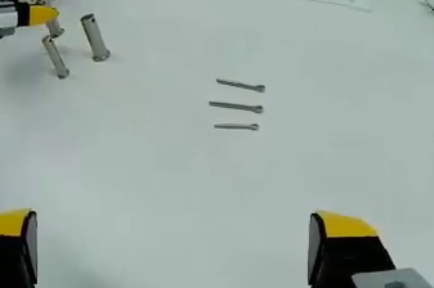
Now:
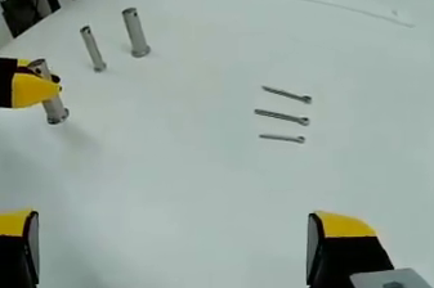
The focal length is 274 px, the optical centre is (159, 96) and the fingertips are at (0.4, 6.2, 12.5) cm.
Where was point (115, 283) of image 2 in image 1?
[107, 283]
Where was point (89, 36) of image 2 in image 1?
[51, 45]
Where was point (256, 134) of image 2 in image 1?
[211, 125]
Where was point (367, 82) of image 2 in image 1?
[324, 69]
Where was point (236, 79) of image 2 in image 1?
[192, 75]
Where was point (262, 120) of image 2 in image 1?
[217, 112]
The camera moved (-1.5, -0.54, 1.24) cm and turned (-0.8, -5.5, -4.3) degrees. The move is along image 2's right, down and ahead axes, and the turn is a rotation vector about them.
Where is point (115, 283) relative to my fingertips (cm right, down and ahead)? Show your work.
Same point in image 1: (107, 283)
Lens distortion: too large to triangulate
Depth by eye ~ 15.4 cm
Right of the camera ~ -3.0 cm
Down from the camera ~ 12.8 cm
Offset = (right, down, depth) - fingertips = (-3.0, 12.8, 15.4) - (0.4, 6.2, 12.5) = (-3.4, 6.6, 2.9) cm
Between the fingers? no
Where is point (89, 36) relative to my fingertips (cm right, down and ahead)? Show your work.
Same point in image 1: (51, 45)
Lens distortion: small
With the camera's turn undone = (51, 45) rotated by (0.8, 5.5, 4.3) degrees = (84, 36)
Shift in x = 84 - 89 = -5 px, too small to triangulate
Depth by eye ~ 32.8 cm
Right of the camera ~ -8.7 cm
Down from the camera ~ -7.5 cm
Offset = (right, down, depth) - fingertips = (-8.7, -7.5, 32.8) - (0.4, 6.2, 12.5) = (-9.1, -13.7, 20.3) cm
Between the fingers? no
